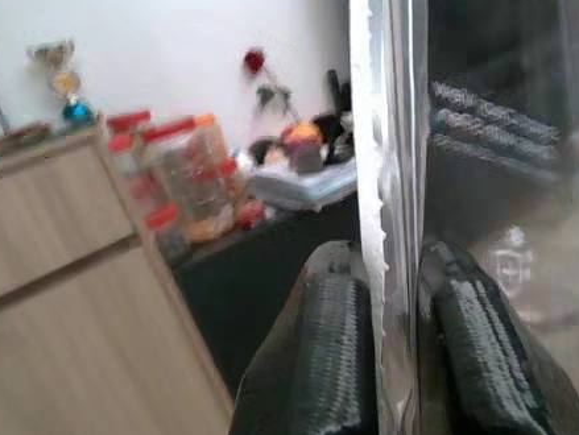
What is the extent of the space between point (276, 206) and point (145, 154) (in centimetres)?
29.3

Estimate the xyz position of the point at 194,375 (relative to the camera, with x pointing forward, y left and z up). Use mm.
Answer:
(910, 156, -262)

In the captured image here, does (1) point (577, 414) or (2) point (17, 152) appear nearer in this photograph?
(1) point (577, 414)

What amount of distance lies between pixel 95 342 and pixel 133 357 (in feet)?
0.207

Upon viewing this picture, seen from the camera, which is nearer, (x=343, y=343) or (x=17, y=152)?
(x=343, y=343)

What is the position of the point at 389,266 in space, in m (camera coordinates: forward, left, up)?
(0.082, -0.016, -0.008)

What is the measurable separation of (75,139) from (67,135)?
1.3 centimetres

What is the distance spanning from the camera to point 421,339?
0.076 metres

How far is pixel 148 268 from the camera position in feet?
2.816

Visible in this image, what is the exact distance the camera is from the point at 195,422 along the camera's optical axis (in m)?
0.922

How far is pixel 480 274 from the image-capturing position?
74 mm

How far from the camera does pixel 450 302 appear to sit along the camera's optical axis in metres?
0.069

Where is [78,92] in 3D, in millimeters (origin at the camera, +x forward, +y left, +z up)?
(1245, 466, 278)

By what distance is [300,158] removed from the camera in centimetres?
116.8

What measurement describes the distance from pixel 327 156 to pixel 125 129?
1.423ft

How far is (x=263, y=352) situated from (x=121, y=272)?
2.669 ft

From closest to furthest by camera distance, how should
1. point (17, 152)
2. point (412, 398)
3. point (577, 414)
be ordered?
point (577, 414) → point (412, 398) → point (17, 152)

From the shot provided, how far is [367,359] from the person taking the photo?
6.4cm

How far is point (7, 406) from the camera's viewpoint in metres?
0.810

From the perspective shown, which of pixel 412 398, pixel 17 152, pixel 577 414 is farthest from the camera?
pixel 17 152

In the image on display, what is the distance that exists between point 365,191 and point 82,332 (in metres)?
0.832

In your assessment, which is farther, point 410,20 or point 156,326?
point 156,326

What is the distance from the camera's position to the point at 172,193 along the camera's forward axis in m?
1.134
